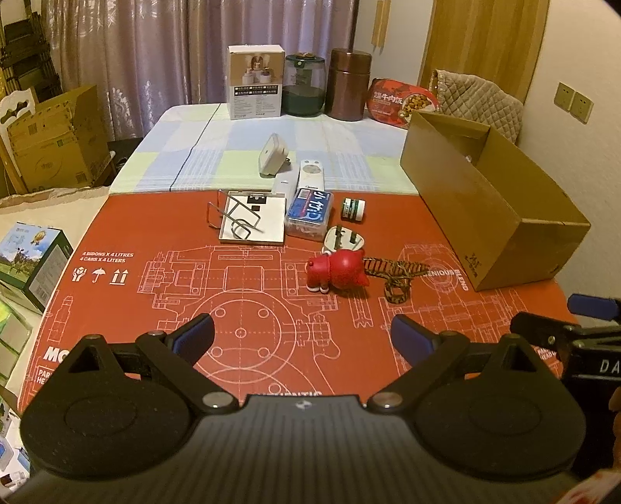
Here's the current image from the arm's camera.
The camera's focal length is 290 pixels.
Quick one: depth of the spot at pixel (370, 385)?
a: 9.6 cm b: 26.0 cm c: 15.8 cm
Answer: b
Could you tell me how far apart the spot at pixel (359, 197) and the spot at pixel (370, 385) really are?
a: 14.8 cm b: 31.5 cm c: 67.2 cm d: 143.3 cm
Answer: b
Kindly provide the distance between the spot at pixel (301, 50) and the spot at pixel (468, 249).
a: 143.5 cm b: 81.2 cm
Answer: a
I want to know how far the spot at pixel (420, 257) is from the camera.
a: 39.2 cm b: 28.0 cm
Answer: a
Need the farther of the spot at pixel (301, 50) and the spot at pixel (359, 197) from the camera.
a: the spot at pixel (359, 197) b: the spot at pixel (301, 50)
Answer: b
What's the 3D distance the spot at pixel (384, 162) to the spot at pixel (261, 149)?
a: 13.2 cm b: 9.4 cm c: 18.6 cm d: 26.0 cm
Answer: d
